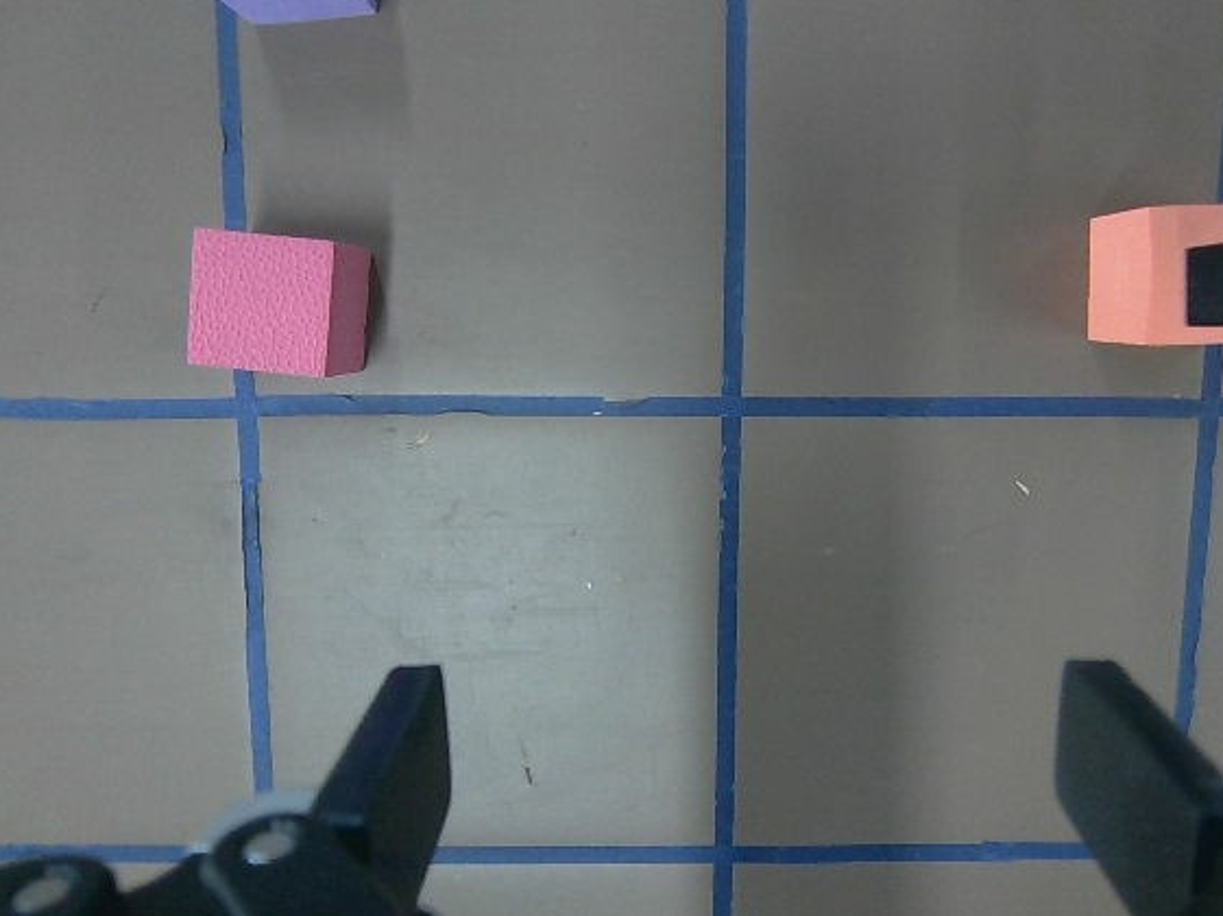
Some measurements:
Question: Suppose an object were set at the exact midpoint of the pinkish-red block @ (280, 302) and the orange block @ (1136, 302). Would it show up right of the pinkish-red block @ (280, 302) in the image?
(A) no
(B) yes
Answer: B

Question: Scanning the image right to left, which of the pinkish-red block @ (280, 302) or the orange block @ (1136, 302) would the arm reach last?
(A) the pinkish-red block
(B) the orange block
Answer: A

